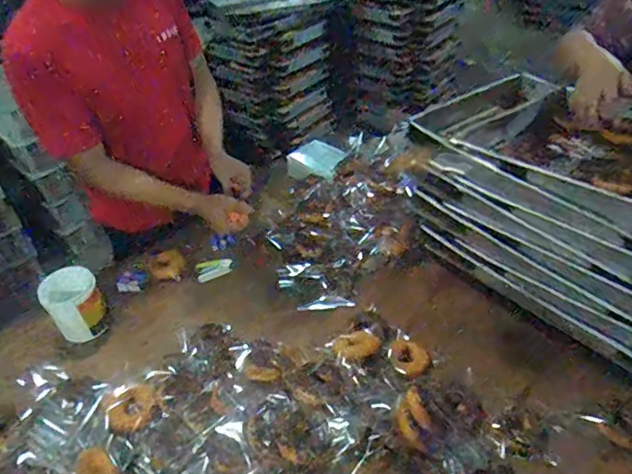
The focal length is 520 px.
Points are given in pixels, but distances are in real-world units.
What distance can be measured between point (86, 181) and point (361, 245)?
0.625 metres

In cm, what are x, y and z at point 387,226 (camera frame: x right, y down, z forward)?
(15.6, -2.3, 112.6)

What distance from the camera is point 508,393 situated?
892 millimetres

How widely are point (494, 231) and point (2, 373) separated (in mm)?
993

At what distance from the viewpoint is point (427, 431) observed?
2.703 feet

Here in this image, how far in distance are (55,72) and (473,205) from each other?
87.6cm

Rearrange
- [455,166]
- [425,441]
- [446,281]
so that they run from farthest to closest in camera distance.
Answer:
[446,281], [455,166], [425,441]

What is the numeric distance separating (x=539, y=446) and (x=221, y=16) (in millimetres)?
1269

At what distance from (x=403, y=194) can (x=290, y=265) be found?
0.296m

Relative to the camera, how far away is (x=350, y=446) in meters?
0.801

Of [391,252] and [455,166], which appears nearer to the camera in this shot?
[455,166]

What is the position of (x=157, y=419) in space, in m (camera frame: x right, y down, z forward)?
(-0.266, 0.307, 0.871)

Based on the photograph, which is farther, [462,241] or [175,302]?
[175,302]

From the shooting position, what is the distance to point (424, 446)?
2.669 feet

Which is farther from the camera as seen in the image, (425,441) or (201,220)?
(201,220)

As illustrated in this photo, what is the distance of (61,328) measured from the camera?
1053mm

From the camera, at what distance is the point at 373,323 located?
1.023 m

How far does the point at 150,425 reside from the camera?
86.8cm

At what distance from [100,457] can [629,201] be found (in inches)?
34.10

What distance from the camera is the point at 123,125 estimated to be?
3.676 ft

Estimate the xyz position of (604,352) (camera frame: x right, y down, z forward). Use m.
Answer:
(0.491, 0.197, 0.883)

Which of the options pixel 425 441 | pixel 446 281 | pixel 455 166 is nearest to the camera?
pixel 425 441

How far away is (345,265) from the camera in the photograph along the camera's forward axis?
1.147 m
